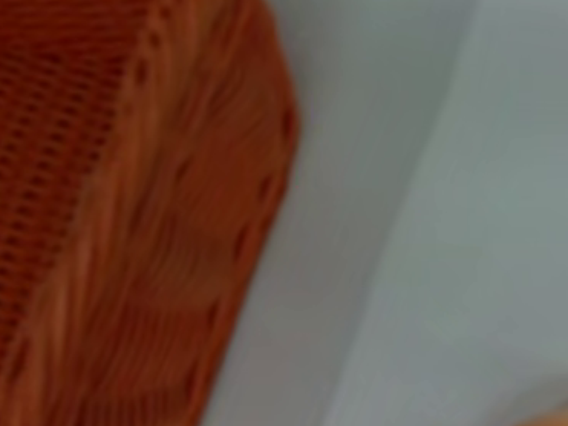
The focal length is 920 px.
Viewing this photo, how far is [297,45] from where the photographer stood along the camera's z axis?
0.360 metres

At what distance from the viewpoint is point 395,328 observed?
1.061ft

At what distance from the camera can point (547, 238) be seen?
0.303 metres

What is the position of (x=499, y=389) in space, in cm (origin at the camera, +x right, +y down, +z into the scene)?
(7.0, 5.7, 30.2)

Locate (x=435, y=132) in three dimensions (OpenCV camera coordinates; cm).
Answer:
(5.4, -2.9, 32.8)

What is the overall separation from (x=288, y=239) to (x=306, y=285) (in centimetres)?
1.9

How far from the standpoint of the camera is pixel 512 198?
31.0 cm

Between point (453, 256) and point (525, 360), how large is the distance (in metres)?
0.042

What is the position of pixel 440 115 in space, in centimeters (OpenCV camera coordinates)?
(5.6, -3.5, 32.8)

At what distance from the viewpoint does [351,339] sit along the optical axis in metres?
0.331

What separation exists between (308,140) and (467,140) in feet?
0.206

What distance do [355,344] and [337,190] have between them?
56mm

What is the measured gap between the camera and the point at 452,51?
0.330 m

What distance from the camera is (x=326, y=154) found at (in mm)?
347

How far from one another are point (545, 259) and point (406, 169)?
6.0cm

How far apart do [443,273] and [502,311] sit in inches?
0.97

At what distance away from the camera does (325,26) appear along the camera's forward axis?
35.7 cm

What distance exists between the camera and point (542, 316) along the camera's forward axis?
0.299 meters
